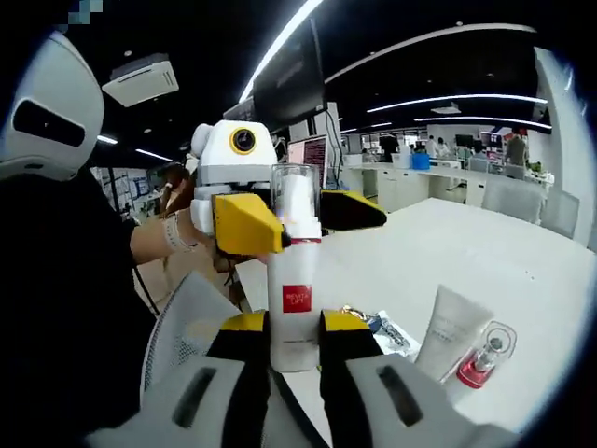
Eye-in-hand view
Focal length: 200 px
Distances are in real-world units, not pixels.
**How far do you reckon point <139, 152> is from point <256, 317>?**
about 638.7 centimeters

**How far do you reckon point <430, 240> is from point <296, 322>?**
about 63.5 centimeters

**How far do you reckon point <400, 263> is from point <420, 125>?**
about 584.8 centimeters

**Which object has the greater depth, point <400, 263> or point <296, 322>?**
point <400, 263>

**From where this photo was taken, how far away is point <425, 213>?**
about 78.9 centimeters

